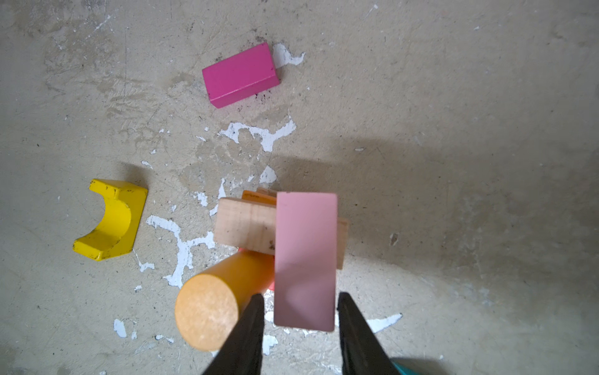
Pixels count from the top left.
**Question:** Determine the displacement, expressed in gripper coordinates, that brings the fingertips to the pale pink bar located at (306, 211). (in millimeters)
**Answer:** 5 mm to the right, 34 mm up, 20 mm forward

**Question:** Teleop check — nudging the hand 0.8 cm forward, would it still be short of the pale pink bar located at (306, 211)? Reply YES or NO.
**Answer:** YES

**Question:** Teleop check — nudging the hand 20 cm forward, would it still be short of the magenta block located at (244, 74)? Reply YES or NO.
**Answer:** NO

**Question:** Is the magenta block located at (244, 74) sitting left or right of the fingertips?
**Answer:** Left!

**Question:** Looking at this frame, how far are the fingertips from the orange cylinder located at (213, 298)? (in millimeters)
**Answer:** roughly 36 mm

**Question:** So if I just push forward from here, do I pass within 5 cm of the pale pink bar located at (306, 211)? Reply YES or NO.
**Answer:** YES

